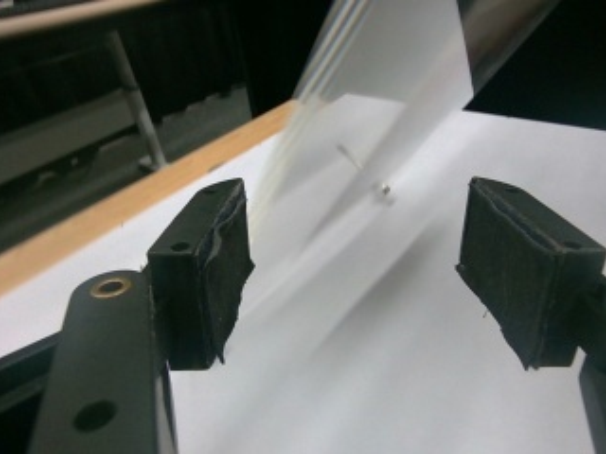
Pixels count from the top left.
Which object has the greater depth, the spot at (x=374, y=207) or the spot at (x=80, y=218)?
spot at (x=80, y=218)
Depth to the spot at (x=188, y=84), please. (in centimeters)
239.7
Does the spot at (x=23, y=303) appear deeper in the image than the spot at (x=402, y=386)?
yes
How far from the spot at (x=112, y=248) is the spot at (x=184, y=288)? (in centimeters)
35.1
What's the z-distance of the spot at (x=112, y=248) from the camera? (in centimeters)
39.3
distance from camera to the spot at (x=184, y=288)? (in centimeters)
7.8
